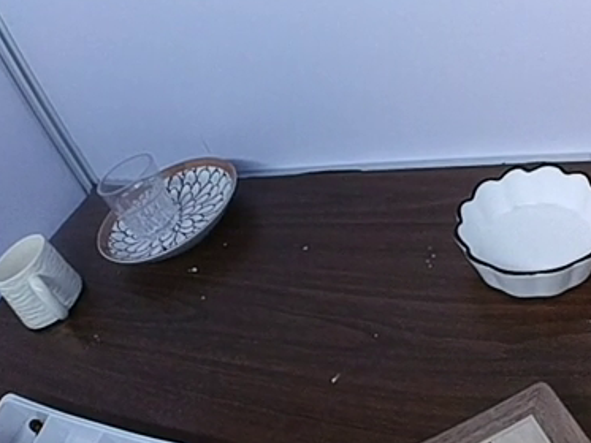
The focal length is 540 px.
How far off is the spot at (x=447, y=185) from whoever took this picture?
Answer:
57 cm
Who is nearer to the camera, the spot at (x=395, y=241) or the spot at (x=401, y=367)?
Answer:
the spot at (x=401, y=367)
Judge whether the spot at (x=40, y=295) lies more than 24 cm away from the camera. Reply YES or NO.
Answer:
YES
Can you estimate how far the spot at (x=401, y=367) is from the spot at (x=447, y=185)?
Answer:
24 cm
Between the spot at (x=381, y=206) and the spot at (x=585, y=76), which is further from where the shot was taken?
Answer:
the spot at (x=381, y=206)
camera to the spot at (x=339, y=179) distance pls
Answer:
66 cm
